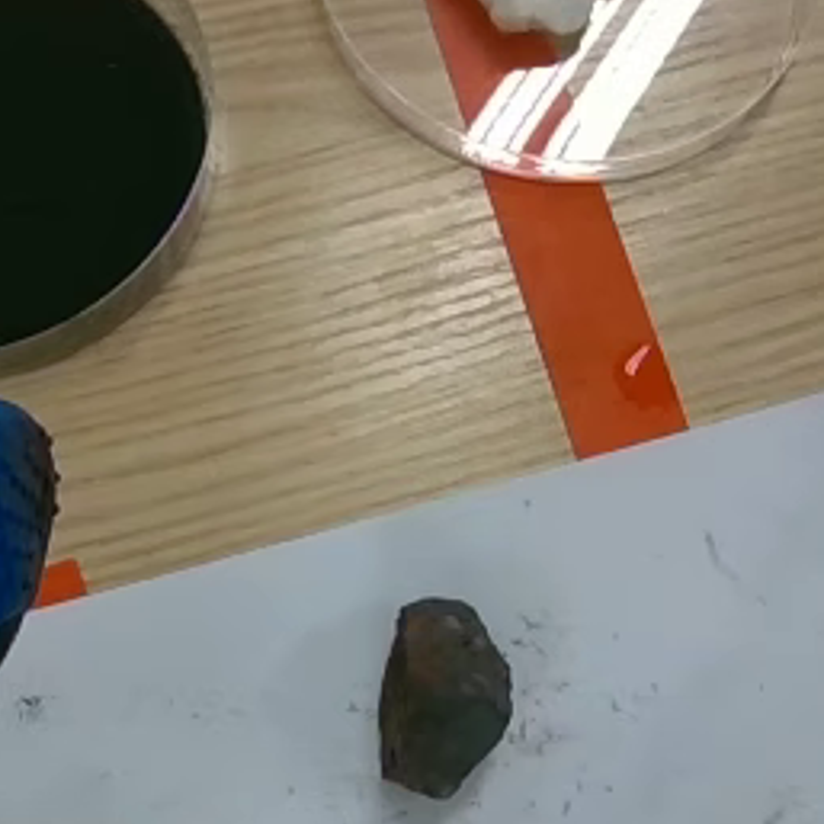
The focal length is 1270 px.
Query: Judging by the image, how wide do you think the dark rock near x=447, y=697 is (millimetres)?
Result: I'd estimate 19 millimetres.
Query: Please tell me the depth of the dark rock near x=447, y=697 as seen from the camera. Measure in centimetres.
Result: Somewhere near 18.0 centimetres.
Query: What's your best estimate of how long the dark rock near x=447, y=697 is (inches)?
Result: Maybe 1.1 inches.
